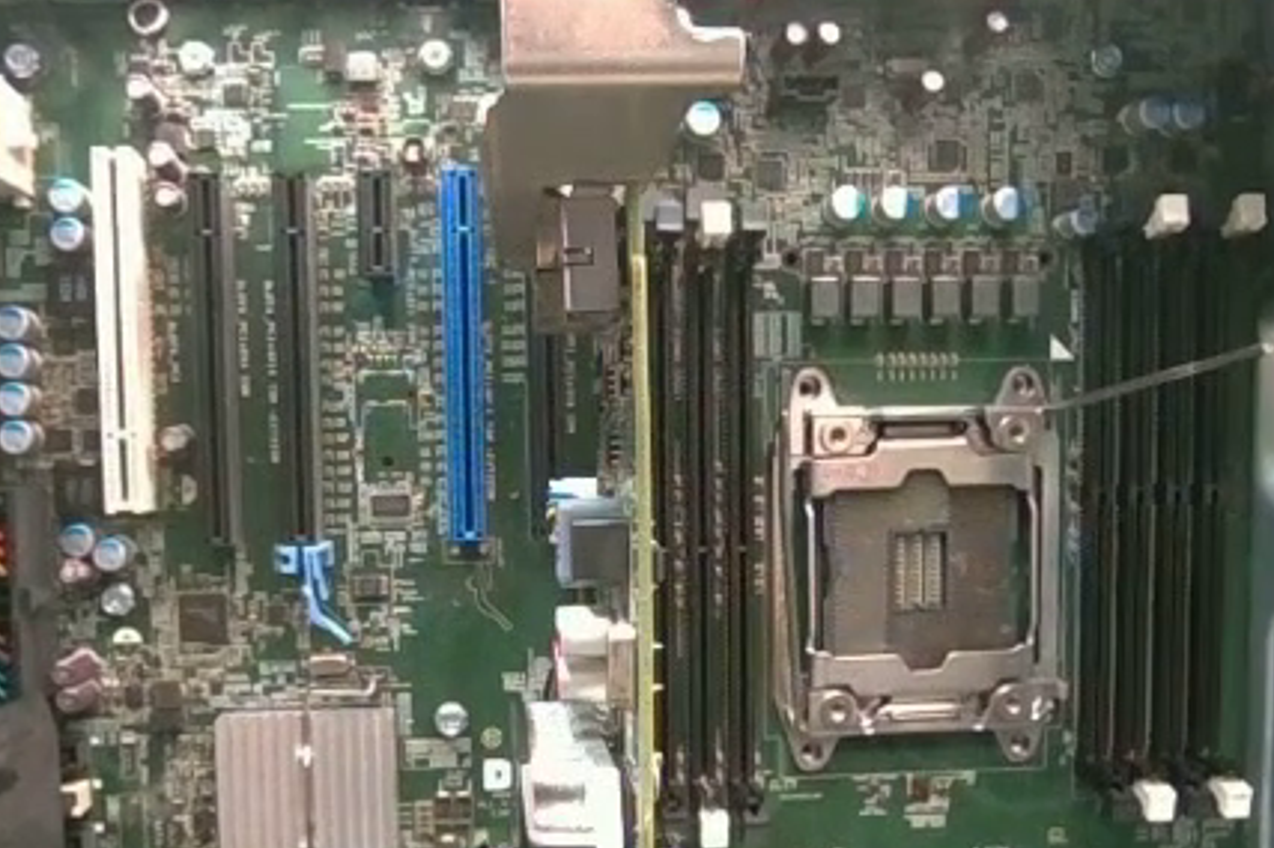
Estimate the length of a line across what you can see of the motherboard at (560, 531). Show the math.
Actual span ≈ 30.1 cm
Endpoints: (66, 554), (1243, 501)
Span in pixels = √((1243 − 66)² + (554 − 501)²) = 1178 px
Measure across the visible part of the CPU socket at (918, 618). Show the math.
Actual span ≈ 8.4 cm
Endpoints: (915, 409), (920, 734)
Span in pixels = √((920 − 915)² + (734 − 409)²) = 325 px
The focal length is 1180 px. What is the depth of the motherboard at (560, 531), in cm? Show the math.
Depth = focal length × actual span / span in pixels = 1180 × 30.1 / 1178 = 30.2 cm
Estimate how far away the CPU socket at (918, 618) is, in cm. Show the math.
Depth = focal length × actual span / span in pixels = 1180 × 8.4 / 325 = 30.5 cm
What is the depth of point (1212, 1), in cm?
29.7
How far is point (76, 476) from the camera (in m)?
0.288
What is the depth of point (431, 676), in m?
0.299
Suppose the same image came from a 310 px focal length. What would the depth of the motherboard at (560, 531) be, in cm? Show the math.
Depth = focal length × actual span / span in pixels = 310 × 30.1 / 1178 = 7.9 cm
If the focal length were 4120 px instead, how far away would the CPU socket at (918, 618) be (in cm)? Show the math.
Depth = focal length × actual span / span in pixels = 4120 × 8.4 / 325 = 106.5 cm
